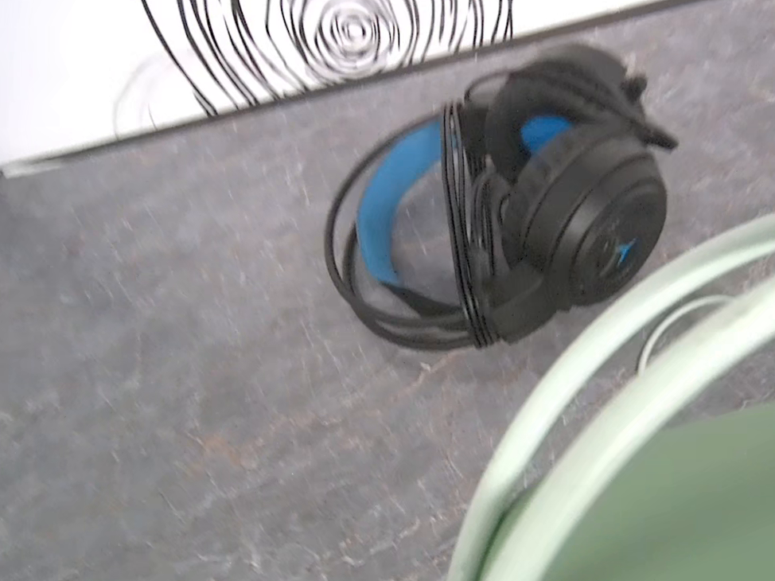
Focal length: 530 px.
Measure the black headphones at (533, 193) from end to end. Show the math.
Actual size ≈ 24.0 cm
Edge pixels: (334, 283), (667, 133)
Size in pixels = √((667 − 334)² + (283 − 133)²) = 365 px
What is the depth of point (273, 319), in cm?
38.9
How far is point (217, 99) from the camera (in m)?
0.52
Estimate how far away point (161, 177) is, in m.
0.47
